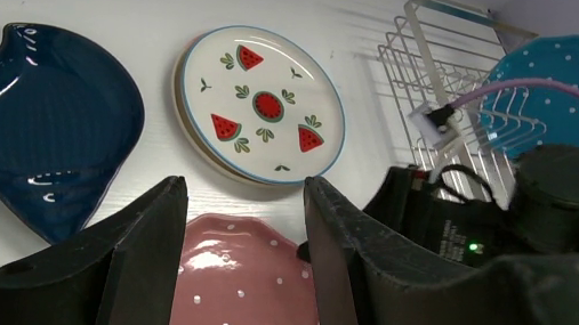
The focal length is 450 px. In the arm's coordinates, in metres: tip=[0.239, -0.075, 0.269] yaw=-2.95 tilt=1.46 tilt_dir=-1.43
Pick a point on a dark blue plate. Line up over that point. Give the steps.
Dark blue plate: at (42, 122)
Where the gripper would land: (113, 314)
Error right in the picture ≈ -0.086 m
Error up in the picture ≈ 0.146 m
Picture right, in the arm's axes = (cos(yaw), sin(yaw)) = (cos(-2.95), sin(-2.95)) = (-0.982, -0.190)
Picture up, in the arm's axes = (-sin(yaw), cos(yaw)) = (0.190, -0.982)
Move = error right * picture right + error up * picture up = -0.086 * (-0.982, -0.190) + 0.146 * (0.190, -0.982) = (0.112, -0.127) m
New position = tip + move = (0.239, -0.075) + (0.112, -0.127) = (0.351, -0.202) m
Distance to move = sqrt(0.112^2 + (-0.127)^2) = 0.169 m
Lined up before moving (within 0.02 m)? 0.169 >= 0.02, so no
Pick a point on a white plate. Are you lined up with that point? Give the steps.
White plate: at (260, 104)
Where the gripper would land: (113, 314)
Error right in the picture ≈ 0.122 m
Error up in the picture ≈ 0.232 m
Picture right, in the arm's axes = (cos(yaw), sin(yaw)) = (cos(-2.95), sin(-2.95)) = (-0.982, -0.190)
Picture up, in the arm's axes = (-sin(yaw), cos(yaw)) = (0.190, -0.982)
Move = error right * picture right + error up * picture up = 0.122 * (-0.982, -0.190) + 0.232 * (0.190, -0.982) = (-0.076, -0.251) m
New position = tip + move = (0.239, -0.075) + (-0.076, -0.251) = (0.163, -0.326) m
Distance to move = sqrt((-0.076)^2 + (-0.251)^2) = 0.262 m
Lined up (within 0.02 m)? 0.262 >= 0.02, so no
